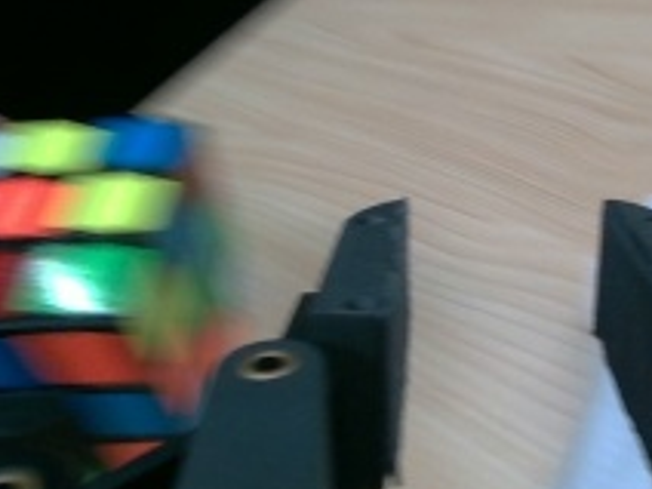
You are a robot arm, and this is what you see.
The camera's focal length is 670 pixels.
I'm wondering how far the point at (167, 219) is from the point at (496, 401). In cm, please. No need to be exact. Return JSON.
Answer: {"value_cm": 12}
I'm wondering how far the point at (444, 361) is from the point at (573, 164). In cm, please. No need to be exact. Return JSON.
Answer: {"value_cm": 9}
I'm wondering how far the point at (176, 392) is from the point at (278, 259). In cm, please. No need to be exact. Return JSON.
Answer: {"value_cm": 17}
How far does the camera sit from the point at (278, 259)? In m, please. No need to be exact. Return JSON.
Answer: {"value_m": 0.30}
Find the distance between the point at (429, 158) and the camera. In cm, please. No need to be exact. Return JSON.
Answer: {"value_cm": 30}
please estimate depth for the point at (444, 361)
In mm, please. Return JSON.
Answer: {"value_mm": 219}
